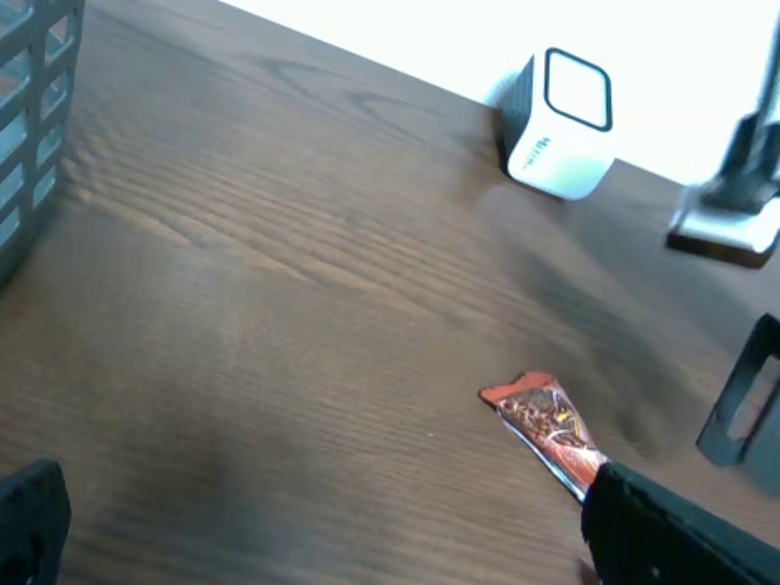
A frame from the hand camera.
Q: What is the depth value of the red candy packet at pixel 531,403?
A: 320 mm
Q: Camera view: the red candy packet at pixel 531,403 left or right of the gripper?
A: Right
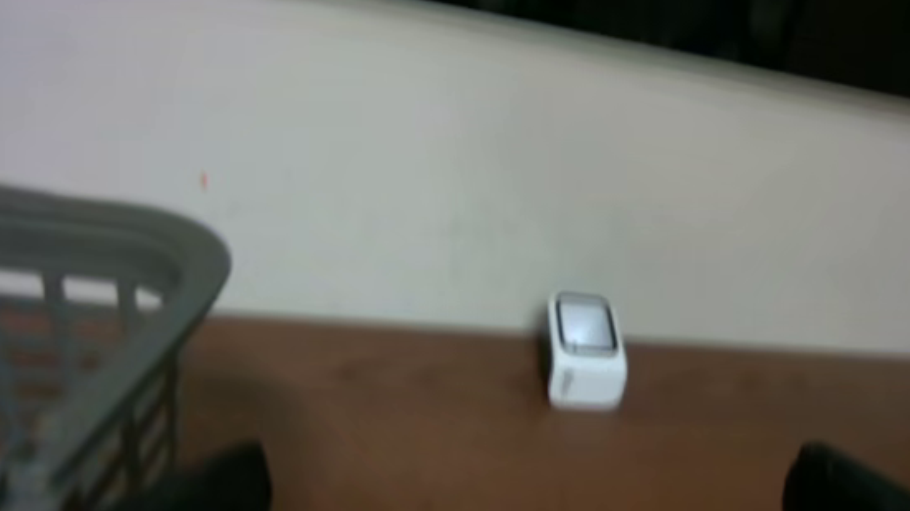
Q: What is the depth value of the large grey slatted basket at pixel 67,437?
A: 165 mm
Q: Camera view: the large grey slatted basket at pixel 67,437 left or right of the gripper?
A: Left
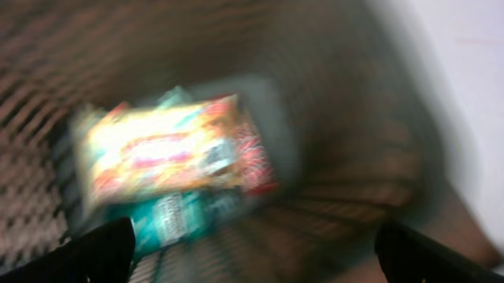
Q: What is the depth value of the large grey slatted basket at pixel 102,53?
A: 274 mm
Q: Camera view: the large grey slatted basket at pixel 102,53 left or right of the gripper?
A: Left
